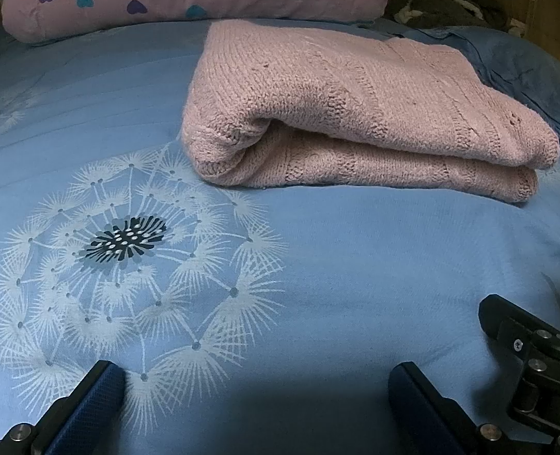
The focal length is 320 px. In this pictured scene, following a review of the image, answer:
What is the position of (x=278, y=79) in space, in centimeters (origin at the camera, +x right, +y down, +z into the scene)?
(0.0, -6.1, 12.2)

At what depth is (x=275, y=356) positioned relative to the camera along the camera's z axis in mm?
99

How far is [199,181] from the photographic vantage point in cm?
15.3

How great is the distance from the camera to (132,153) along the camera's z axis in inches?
6.61

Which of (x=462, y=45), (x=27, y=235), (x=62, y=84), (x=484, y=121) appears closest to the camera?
(x=27, y=235)

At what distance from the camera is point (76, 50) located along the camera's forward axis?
384 millimetres

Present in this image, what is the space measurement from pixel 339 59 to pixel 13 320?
0.192m

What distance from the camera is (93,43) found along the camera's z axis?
412 mm

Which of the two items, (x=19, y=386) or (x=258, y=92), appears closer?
(x=19, y=386)

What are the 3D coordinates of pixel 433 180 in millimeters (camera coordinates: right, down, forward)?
(84, -28, 160)

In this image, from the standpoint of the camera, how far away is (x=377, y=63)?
15.8 cm

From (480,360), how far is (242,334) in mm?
99

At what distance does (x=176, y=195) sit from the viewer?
0.145 meters

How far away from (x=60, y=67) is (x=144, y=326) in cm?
42.3

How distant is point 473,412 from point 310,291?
0.275ft

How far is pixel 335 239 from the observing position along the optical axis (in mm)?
135

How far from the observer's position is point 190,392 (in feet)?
0.288

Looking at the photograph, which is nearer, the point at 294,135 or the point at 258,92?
the point at 258,92

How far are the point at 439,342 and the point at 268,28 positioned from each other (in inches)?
7.78

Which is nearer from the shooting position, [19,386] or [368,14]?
[19,386]

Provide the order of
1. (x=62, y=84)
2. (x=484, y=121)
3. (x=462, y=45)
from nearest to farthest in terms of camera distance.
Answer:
(x=484, y=121) < (x=62, y=84) < (x=462, y=45)

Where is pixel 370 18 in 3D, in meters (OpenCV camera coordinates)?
(0.193, -0.440, 0.539)

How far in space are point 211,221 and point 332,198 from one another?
0.059 meters
